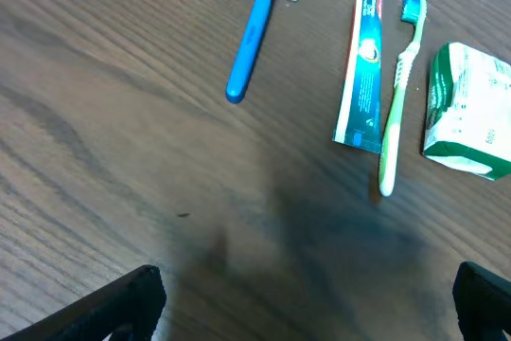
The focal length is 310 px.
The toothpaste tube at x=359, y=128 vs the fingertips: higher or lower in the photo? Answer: higher
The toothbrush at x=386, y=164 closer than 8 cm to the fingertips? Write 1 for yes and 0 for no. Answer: 0
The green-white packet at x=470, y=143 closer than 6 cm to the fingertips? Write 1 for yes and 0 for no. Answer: 0
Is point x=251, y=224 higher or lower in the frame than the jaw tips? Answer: higher
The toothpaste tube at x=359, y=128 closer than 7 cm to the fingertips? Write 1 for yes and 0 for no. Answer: 0
